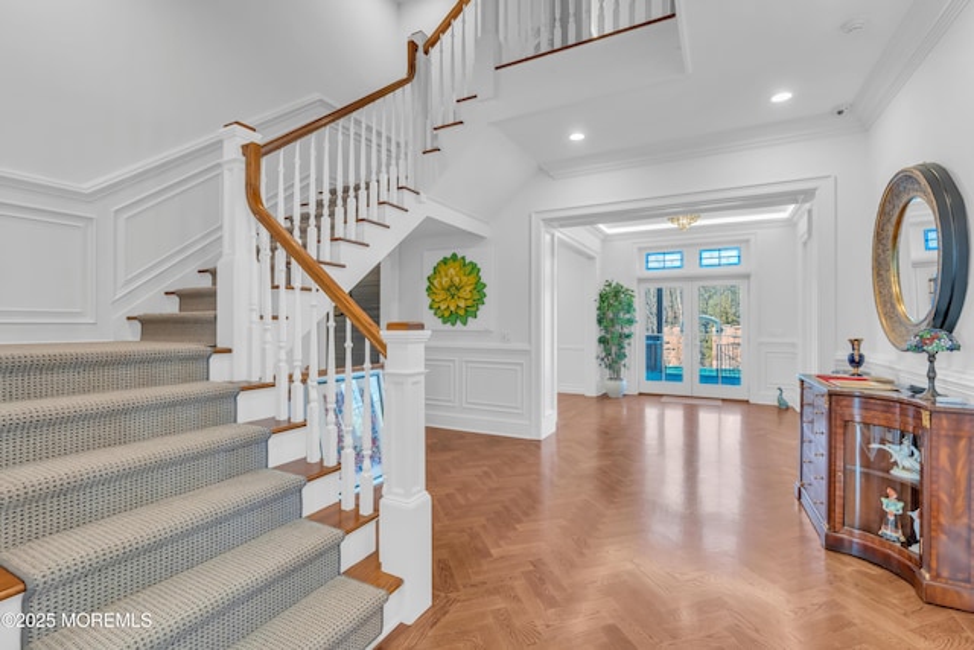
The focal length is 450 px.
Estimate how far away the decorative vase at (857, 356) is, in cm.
302.9
